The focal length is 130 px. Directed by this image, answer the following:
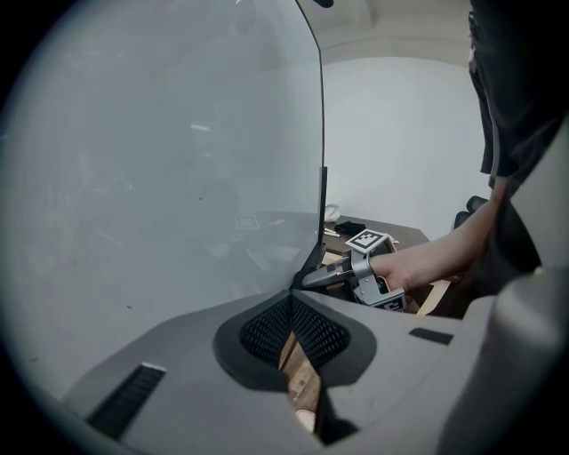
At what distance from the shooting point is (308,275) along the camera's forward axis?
0.26 meters

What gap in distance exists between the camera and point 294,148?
0.829ft

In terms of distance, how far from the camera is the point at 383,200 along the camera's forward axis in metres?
1.11

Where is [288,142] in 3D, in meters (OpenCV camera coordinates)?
(0.003, -0.154, 0.225)

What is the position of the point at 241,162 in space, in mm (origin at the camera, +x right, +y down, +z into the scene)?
(-50, -70, 135)

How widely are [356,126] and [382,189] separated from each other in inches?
26.48

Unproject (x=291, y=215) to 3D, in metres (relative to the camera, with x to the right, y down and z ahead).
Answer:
(0.009, -0.021, 0.281)

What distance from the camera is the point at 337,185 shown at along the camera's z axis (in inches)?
52.07

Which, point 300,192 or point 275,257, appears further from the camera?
point 300,192

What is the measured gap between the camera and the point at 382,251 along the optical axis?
0.23 metres

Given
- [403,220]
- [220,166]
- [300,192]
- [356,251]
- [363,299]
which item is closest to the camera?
[220,166]

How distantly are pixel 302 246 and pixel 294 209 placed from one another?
134 mm

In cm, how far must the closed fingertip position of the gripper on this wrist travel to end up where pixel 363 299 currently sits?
13.5

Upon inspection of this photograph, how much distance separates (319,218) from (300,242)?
9.27 inches

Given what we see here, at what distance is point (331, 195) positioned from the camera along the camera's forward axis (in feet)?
4.55

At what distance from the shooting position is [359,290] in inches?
7.42

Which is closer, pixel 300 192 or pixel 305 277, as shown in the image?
pixel 305 277

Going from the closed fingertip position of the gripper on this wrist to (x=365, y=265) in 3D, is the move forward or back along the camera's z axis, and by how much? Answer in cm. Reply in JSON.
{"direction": "forward", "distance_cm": 8.9}

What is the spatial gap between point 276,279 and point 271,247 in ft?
0.26

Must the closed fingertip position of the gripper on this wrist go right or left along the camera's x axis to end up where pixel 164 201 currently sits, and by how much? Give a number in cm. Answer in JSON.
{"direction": "left", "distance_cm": 9.3}

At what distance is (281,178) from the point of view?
0.22m

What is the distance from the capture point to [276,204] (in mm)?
218

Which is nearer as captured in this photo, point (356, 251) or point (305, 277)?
point (356, 251)

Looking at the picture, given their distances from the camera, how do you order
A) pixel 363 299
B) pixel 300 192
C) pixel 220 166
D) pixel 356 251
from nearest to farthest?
pixel 220 166
pixel 363 299
pixel 356 251
pixel 300 192

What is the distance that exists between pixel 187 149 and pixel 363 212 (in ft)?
4.73

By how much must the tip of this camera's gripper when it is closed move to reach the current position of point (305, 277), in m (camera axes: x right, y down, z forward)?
(0.030, 0.055, 0.153)

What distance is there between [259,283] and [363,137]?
148.3 centimetres
